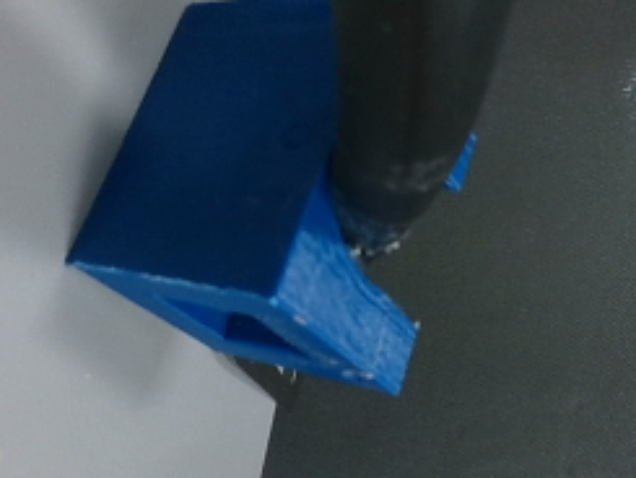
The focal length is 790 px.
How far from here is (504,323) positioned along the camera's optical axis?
35.3 centimetres

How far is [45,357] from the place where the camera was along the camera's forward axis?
0.404 ft

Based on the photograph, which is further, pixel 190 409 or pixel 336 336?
pixel 190 409

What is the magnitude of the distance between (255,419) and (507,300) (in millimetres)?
172

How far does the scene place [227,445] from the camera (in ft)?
0.654

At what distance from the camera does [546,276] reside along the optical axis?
348mm

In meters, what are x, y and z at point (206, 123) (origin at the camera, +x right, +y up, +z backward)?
(-0.017, 0.018, -0.121)

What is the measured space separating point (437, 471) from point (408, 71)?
0.317 meters

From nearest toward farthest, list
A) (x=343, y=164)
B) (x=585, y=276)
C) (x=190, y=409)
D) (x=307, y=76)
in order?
(x=343, y=164), (x=307, y=76), (x=190, y=409), (x=585, y=276)

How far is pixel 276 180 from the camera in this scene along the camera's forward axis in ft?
0.355

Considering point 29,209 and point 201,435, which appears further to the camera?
point 201,435

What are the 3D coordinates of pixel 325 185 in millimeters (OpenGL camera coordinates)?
(1, 7, -106)

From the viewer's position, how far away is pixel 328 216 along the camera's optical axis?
0.107 metres

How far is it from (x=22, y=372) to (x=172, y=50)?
5.7 centimetres

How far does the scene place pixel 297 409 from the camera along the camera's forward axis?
0.383 metres

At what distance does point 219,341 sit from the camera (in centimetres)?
14.1

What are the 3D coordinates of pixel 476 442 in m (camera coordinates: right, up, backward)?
(0.070, -0.090, -0.353)

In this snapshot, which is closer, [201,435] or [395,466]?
[201,435]

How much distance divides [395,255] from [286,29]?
0.845 feet

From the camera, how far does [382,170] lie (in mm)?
85

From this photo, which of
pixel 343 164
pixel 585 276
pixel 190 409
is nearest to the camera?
pixel 343 164

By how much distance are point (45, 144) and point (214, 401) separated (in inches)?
3.56
